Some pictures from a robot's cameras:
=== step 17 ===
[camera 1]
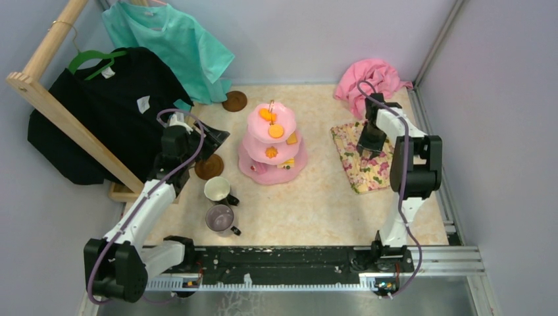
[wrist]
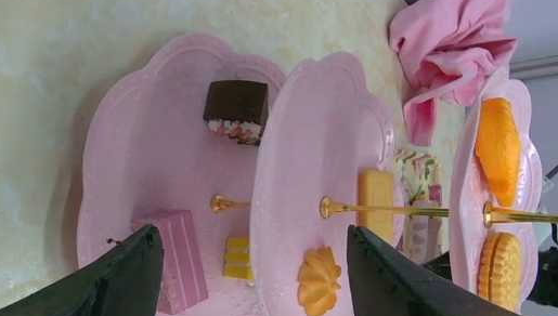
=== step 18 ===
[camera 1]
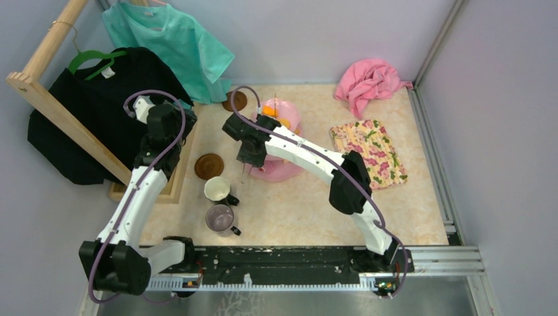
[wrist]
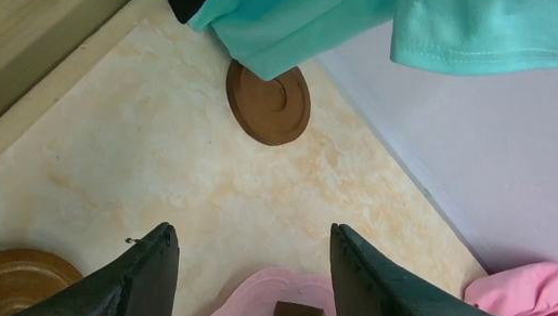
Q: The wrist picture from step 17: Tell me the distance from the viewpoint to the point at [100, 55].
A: about 0.308 m
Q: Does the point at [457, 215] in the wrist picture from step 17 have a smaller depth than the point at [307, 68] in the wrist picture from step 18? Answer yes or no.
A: yes
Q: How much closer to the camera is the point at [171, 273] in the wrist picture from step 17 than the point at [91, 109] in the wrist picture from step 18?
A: 0.074 m
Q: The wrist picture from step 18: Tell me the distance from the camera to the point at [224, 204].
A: about 0.444 m
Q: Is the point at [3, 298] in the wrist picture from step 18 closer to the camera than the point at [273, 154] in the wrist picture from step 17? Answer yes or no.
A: no
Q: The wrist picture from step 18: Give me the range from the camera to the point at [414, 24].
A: about 0.273 m
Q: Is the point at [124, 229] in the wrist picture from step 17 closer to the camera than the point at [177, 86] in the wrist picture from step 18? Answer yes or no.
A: yes
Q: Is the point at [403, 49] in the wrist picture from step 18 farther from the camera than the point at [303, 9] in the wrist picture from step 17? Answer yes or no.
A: no
